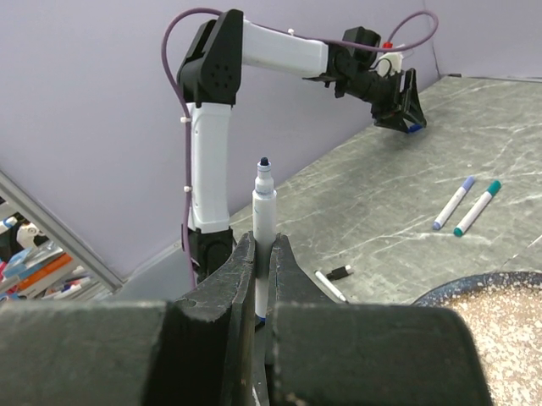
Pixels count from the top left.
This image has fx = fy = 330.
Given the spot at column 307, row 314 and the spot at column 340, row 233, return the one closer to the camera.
spot at column 307, row 314
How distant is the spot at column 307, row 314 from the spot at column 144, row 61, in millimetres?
743
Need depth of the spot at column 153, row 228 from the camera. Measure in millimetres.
802
